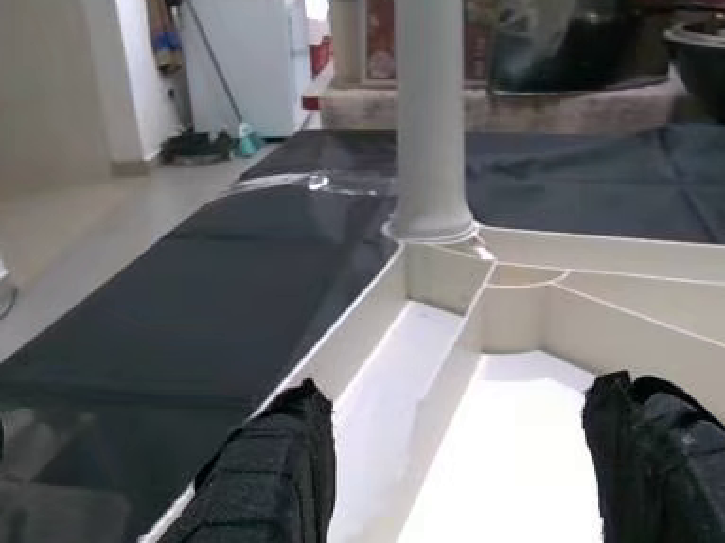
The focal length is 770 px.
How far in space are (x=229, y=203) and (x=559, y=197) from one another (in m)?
0.254

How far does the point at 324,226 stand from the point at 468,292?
0.188 m

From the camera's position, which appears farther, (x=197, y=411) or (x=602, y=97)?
(x=602, y=97)

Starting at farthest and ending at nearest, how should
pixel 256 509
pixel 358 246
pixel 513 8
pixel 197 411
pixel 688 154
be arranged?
1. pixel 513 8
2. pixel 688 154
3. pixel 358 246
4. pixel 197 411
5. pixel 256 509

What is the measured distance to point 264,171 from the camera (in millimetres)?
701

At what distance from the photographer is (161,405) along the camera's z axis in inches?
13.03

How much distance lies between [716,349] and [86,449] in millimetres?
249

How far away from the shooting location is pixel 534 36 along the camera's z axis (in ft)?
3.470

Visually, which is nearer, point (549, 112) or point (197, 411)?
point (197, 411)

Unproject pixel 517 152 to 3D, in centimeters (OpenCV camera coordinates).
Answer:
(14.5, -11.1, 72.8)

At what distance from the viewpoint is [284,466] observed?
79 millimetres

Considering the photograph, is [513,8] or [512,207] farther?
[513,8]

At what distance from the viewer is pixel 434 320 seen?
0.370m

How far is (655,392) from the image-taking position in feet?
0.298

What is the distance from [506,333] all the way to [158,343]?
17.1 cm

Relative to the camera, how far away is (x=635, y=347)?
0.319 m

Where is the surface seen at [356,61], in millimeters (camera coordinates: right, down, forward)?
(-8, -295, 1117)

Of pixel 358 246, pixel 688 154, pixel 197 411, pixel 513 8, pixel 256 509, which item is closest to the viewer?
pixel 256 509

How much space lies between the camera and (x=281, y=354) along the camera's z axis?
1.209ft

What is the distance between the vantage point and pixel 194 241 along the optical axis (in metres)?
0.529

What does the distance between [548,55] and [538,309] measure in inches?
31.59

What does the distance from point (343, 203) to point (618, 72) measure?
0.690 m

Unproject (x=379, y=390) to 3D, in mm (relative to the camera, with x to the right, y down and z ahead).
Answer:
(7, 49, 314)
